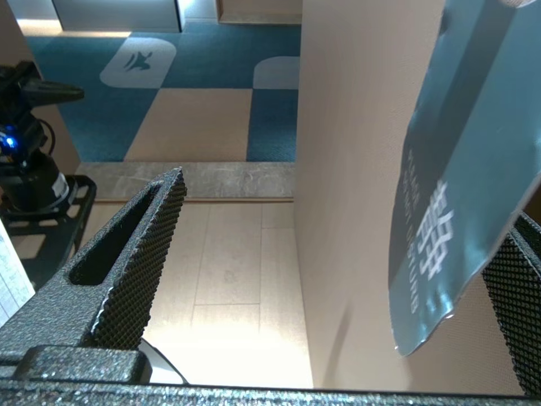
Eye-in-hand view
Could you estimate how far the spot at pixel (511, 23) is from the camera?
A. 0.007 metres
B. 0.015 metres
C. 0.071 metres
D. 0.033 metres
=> C
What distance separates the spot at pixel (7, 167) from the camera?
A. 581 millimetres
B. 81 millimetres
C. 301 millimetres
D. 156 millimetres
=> A
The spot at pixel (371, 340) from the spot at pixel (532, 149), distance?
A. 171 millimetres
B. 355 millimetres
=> B
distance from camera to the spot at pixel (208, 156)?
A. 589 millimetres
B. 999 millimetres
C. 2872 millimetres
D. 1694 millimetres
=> D
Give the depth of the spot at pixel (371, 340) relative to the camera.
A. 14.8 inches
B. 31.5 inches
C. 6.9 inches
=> A
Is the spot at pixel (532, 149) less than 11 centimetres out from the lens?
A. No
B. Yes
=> B
